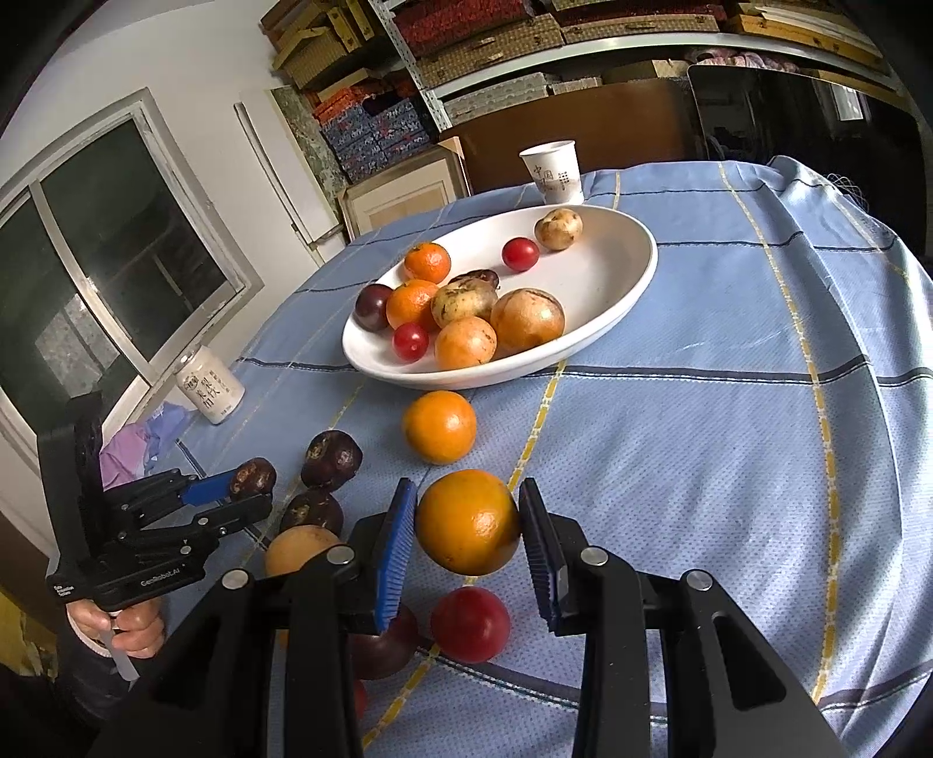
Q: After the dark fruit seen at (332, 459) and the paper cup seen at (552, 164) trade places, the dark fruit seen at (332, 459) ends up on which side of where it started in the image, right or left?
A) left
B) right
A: B)
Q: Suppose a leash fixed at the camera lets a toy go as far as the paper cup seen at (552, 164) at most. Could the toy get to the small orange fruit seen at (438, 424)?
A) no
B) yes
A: B)
